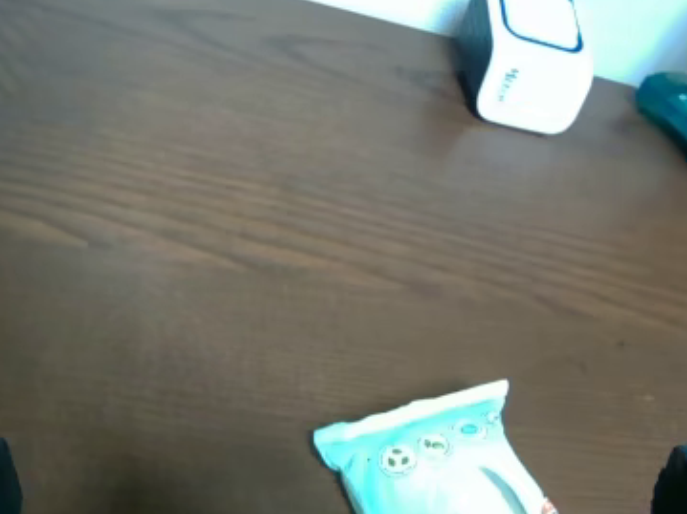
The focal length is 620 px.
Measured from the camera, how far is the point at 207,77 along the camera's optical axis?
420 millimetres

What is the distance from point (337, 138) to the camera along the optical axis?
413 mm

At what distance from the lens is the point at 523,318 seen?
34.1 cm

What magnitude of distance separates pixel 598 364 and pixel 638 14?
421mm

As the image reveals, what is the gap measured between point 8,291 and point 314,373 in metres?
0.13

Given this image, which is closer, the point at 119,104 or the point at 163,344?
the point at 163,344

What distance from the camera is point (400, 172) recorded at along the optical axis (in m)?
0.41

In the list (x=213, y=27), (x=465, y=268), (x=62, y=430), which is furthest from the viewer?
(x=213, y=27)

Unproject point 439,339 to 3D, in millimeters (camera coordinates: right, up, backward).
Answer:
(48, -41, -312)

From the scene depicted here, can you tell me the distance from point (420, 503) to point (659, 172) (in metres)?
0.42

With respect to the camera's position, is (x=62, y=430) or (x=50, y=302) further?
(x=50, y=302)

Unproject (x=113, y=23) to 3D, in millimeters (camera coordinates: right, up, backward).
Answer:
(-159, 162, -433)

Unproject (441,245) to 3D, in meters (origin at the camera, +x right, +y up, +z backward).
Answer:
(0.058, 0.007, -0.365)

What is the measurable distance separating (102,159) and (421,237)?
7.16 inches

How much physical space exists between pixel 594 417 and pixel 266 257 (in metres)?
0.18

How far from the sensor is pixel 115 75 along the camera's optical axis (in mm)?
391

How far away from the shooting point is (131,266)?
28.7 cm

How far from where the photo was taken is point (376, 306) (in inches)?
12.38

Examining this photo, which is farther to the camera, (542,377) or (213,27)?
(213,27)

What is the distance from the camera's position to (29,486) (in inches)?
8.21

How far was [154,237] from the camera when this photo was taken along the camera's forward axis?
30.4 centimetres

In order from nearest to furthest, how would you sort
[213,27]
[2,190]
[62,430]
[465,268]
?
[62,430] → [2,190] → [465,268] → [213,27]
